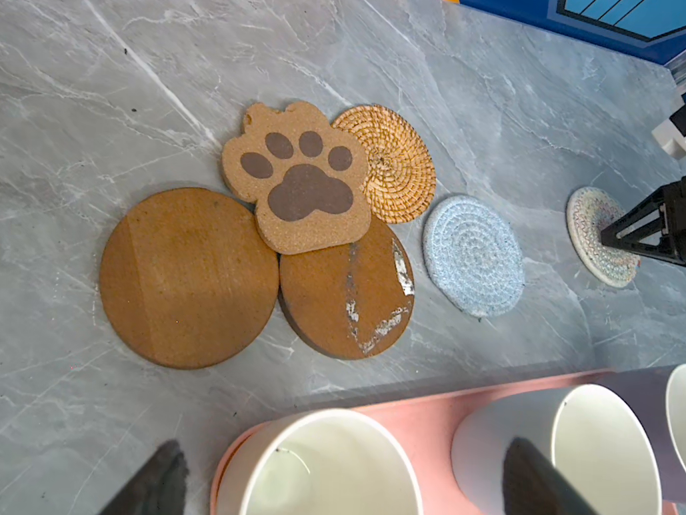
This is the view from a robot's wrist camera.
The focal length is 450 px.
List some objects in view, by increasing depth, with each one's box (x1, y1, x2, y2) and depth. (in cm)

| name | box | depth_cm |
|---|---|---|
| round brown coaster | [99, 187, 279, 369] | 28.5 |
| round brown coaster | [280, 217, 414, 360] | 33.0 |
| paw-shaped cork coaster | [222, 102, 372, 255] | 34.5 |
| light blue round coaster | [423, 195, 525, 318] | 39.8 |

